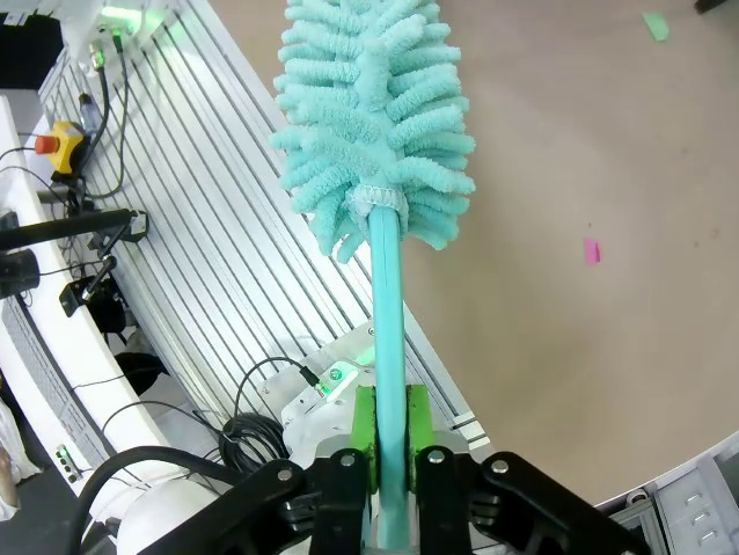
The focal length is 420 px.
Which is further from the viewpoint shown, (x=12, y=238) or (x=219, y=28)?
(x=219, y=28)

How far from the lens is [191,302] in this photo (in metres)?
0.637

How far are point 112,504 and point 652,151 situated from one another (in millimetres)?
1170

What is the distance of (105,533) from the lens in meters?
0.793

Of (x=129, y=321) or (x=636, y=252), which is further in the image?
(x=129, y=321)

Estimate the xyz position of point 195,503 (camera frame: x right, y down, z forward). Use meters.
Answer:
(-0.139, 0.179, 0.278)

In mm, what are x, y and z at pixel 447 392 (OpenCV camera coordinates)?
(103, 150, 528)

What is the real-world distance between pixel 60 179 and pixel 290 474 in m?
0.836

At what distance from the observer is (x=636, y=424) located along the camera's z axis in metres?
0.338

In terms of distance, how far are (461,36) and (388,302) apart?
0.971ft

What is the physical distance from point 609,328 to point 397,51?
316 mm

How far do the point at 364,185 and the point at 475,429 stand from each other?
0.491 metres

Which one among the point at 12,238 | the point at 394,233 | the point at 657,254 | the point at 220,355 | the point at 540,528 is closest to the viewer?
the point at 540,528

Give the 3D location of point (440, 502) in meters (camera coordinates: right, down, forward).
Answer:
(0.017, 0.052, 0.086)

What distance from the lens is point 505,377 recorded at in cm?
37.0

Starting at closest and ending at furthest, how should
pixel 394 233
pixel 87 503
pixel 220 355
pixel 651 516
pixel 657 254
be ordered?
pixel 394 233 → pixel 657 254 → pixel 87 503 → pixel 220 355 → pixel 651 516

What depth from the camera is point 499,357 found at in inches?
14.48

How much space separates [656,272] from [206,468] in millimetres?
485

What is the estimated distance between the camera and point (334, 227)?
137 mm

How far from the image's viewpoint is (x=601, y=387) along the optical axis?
0.343 meters

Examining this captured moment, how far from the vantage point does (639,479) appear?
0.348m

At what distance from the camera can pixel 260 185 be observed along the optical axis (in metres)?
0.555
